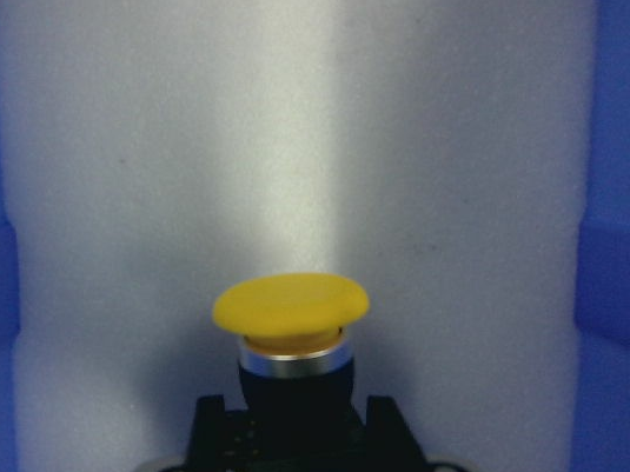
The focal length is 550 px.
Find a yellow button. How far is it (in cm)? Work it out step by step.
Location: (296, 312)
Endpoints: (213, 313), (364, 313)
Apparent size = 364 - 213 = 151 px
True size ≈ 4.2 cm
Distance from the camera = focal length * true size / apparent size = 550 * 4.2 / 151 = 15.3 cm
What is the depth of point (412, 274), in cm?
17.0
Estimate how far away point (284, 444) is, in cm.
14.1
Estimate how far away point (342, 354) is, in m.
0.143
